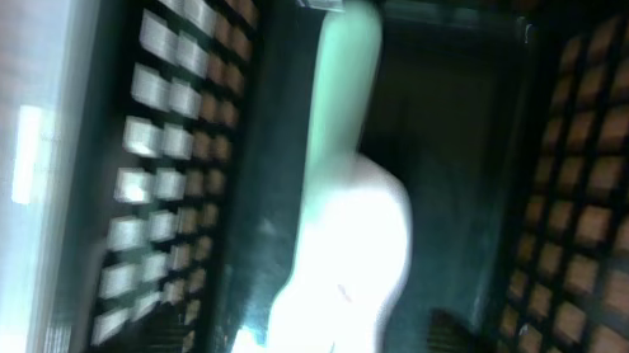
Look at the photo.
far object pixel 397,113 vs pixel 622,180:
Pixel 397,113
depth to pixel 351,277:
0.14 m
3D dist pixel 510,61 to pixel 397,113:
0.04 m
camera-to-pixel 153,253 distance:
0.12 m
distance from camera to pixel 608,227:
0.10 m
